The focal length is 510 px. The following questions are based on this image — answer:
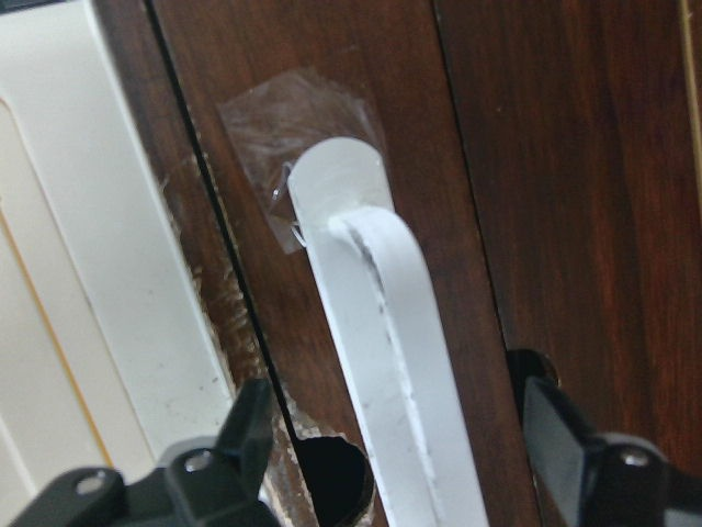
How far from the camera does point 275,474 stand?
164mm

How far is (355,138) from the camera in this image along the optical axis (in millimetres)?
156

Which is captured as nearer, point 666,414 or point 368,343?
point 368,343

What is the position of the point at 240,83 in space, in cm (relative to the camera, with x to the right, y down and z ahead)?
(-3.3, -5.0, 14.4)

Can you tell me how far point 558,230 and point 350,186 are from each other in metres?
0.082

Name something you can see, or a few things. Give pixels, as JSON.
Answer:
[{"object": "white handle", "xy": [384, 363]}]

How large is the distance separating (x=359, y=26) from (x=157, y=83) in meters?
0.060

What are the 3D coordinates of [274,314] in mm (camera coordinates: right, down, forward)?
(-26, 16, 157)

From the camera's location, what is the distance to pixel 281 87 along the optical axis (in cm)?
14.6

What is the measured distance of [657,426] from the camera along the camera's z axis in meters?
0.215

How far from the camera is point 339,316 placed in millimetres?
157

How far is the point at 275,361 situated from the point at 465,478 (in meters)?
0.065

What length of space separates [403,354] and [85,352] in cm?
9.2

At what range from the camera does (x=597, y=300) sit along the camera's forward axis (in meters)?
0.196

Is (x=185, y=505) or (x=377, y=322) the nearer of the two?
(x=185, y=505)

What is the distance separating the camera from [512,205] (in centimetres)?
17.8

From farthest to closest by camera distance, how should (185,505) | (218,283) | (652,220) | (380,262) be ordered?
(652,220) > (218,283) > (380,262) > (185,505)

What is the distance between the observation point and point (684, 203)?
20.0 cm
